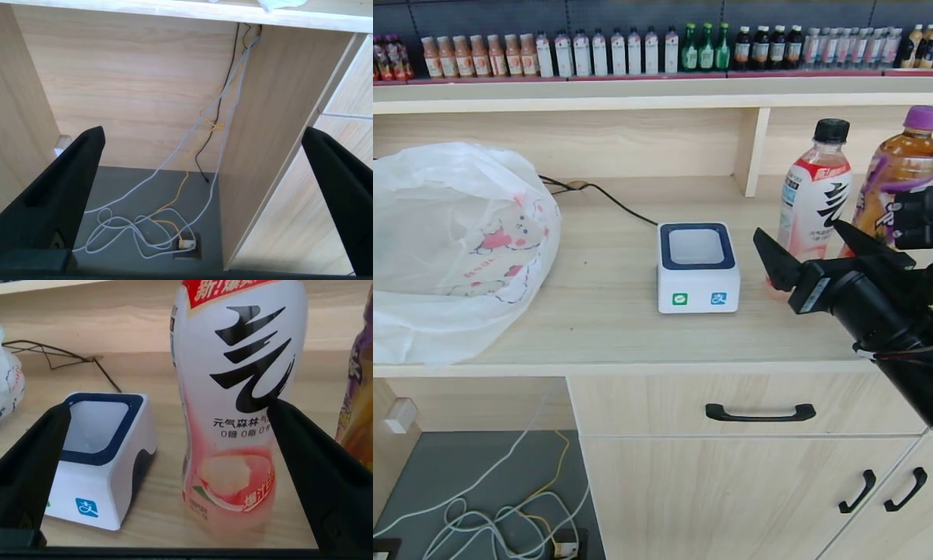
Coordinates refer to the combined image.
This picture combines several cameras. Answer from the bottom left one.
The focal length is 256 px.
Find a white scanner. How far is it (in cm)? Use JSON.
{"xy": [100, 459], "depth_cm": 18.6}
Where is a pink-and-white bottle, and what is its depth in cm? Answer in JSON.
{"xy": [236, 397], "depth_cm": 11.7}
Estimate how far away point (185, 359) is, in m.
0.12
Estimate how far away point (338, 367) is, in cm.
39.9
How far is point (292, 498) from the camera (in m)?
0.21
